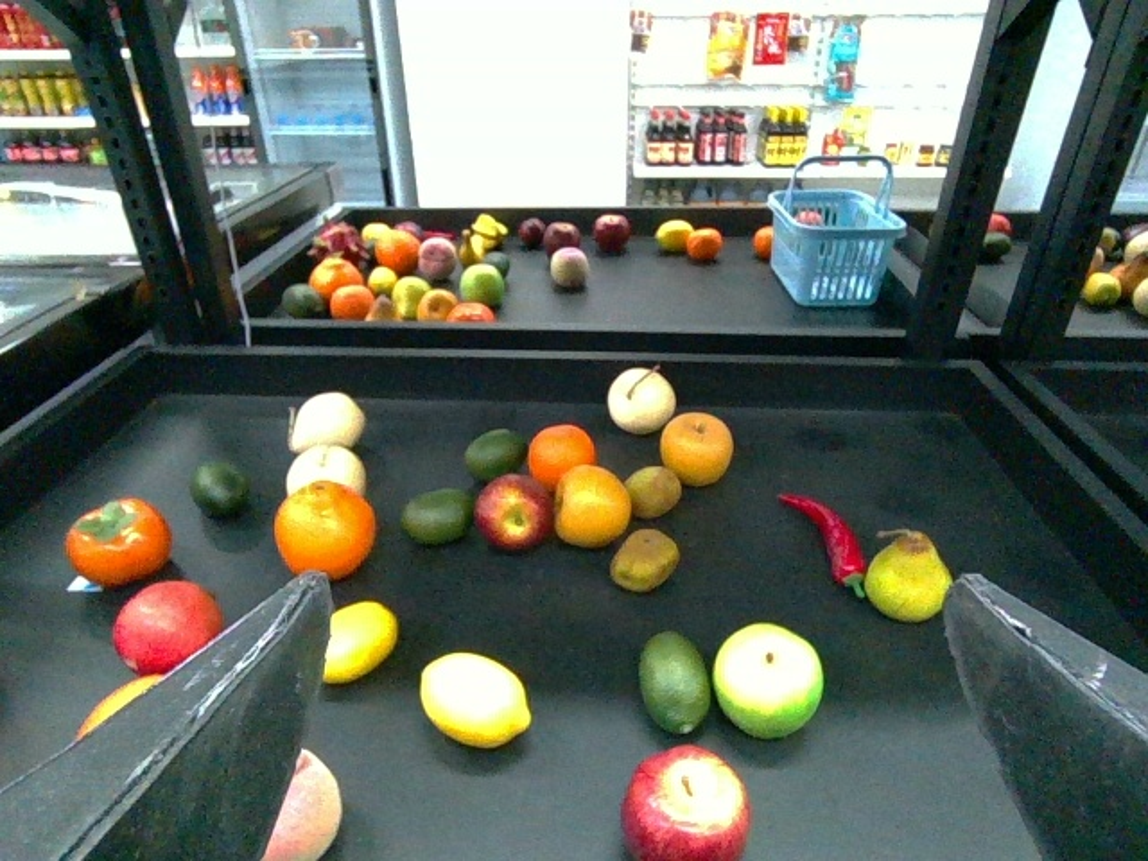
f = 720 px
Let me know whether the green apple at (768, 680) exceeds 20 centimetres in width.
no
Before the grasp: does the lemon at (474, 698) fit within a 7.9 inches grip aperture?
yes
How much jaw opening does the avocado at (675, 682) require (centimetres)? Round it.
6 centimetres
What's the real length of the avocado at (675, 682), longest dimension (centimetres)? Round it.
8 centimetres
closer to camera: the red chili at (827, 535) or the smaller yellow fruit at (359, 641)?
the smaller yellow fruit
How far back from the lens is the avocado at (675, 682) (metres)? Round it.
0.56 metres
